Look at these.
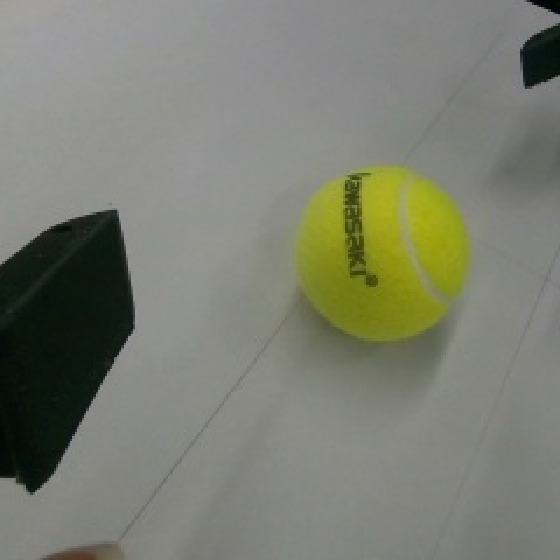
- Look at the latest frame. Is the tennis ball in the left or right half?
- right
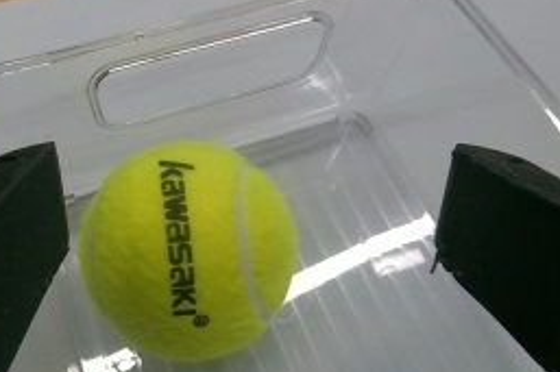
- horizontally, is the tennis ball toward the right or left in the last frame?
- left
